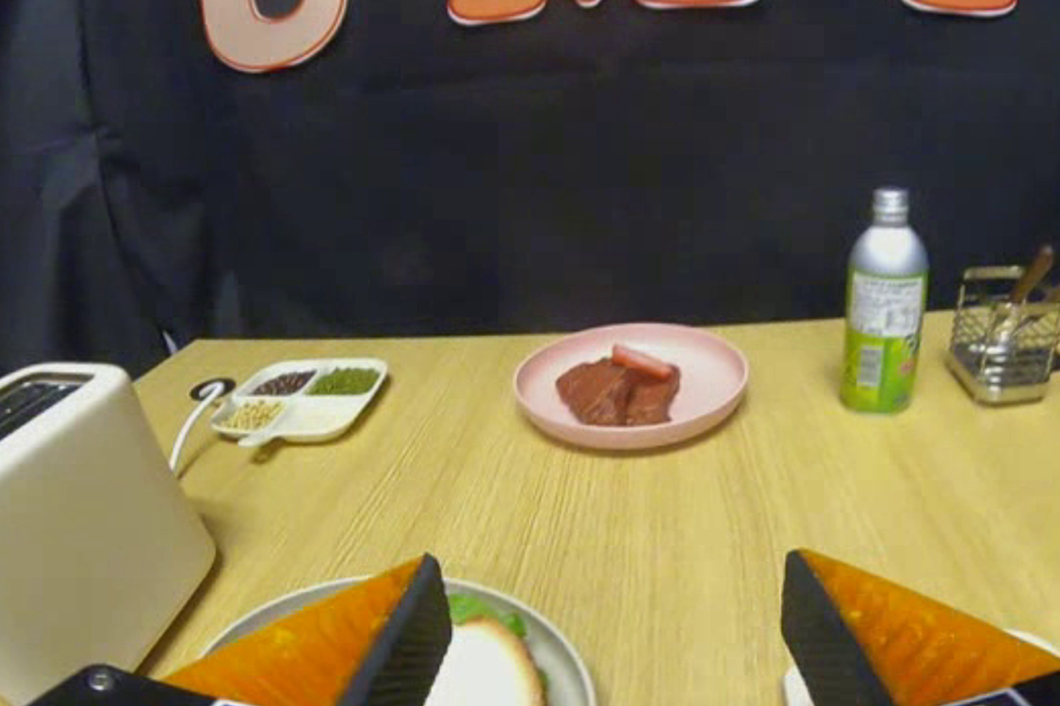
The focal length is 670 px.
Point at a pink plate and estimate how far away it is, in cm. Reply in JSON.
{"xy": [700, 353], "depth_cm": 64.7}
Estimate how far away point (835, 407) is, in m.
0.555
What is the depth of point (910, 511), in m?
0.395
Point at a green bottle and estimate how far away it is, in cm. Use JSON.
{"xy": [890, 265], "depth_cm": 47.8}
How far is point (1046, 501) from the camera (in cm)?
37.1
